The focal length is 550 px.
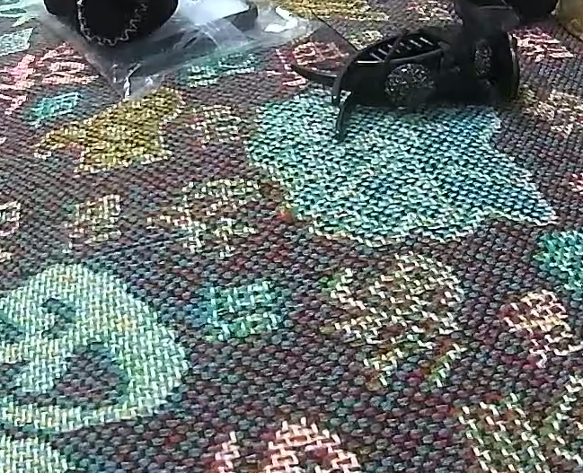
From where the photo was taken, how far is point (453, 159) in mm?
173

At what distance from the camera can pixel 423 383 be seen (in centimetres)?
12.0

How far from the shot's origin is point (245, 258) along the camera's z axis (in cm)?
15.1

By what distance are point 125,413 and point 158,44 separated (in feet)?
0.554

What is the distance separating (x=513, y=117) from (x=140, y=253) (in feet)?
0.456

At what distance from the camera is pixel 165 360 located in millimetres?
129

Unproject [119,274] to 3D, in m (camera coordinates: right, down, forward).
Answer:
(-0.048, 0.010, 0.150)

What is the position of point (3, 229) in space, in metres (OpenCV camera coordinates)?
(-0.097, -0.005, 0.168)

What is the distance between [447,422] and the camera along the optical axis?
11.3 centimetres

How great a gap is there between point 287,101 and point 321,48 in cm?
4.7

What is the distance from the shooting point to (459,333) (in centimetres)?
12.8

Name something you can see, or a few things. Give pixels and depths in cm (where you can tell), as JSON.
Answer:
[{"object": "clear packet", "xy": [189, 38]}, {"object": "black hair clip", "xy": [423, 69], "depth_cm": 17.9}, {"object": "patterned tablecloth", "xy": [387, 275], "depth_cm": 14.2}]

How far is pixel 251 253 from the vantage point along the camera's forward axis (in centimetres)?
15.2

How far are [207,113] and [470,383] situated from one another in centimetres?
13.6

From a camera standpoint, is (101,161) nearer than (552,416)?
No

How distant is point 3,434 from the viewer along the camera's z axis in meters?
0.117

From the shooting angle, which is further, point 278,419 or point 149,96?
point 149,96

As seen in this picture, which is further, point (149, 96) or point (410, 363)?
point (149, 96)
